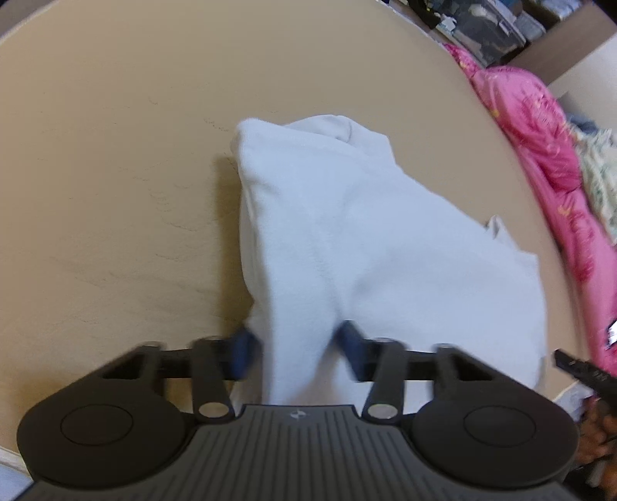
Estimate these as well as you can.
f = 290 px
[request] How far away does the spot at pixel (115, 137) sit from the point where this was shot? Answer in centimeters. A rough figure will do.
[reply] 17cm
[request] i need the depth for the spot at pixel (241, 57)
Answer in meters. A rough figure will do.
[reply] 0.27m
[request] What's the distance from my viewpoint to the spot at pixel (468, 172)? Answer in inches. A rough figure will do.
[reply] 17in
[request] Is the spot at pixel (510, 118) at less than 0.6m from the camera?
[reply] no
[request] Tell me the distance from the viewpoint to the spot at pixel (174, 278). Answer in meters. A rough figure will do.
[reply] 0.16m
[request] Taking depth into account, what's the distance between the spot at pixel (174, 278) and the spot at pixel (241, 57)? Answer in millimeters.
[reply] 267mm
